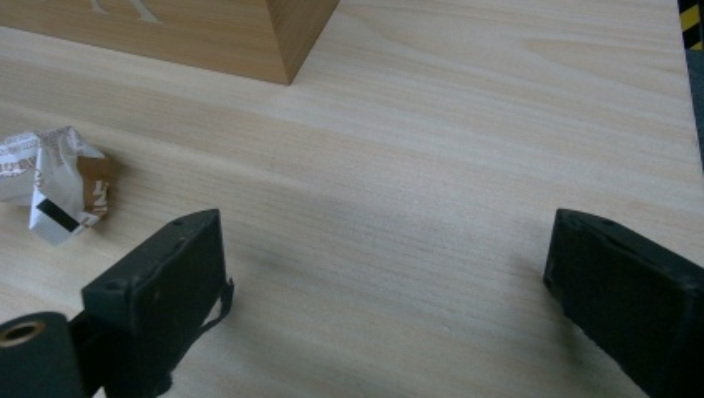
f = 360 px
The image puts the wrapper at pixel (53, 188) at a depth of 9.6 cm.
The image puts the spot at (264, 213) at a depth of 11.3 cm.
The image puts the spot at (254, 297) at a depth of 10.0 cm.
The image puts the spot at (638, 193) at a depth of 10.9 cm.
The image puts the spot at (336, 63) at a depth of 14.5 cm.
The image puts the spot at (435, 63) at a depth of 14.2 cm.
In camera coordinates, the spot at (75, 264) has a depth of 10.8 cm.
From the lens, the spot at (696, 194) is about 10.8 cm away.
